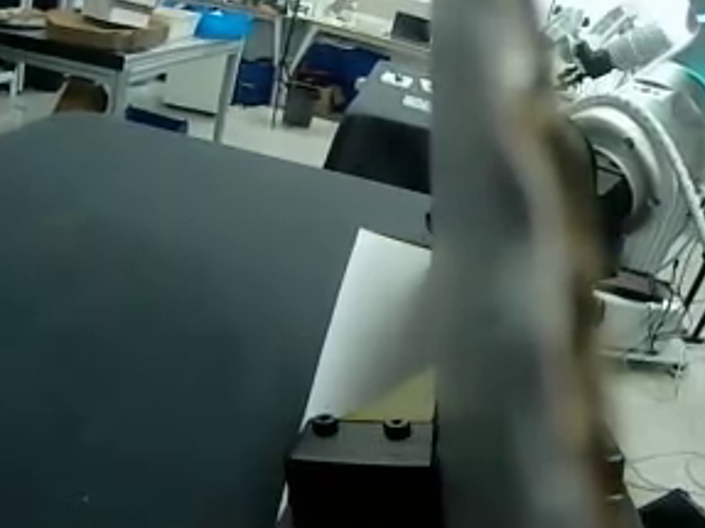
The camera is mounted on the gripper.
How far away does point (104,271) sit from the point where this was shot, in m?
Around 0.396 m.

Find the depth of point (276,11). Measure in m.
Estimated at 3.885 m.

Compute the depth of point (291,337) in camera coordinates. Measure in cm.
It's 38.6 cm away.

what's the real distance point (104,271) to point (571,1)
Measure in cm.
roughly 503.5 cm

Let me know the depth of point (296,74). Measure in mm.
The depth is 3958 mm.

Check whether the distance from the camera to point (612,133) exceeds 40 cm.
nope

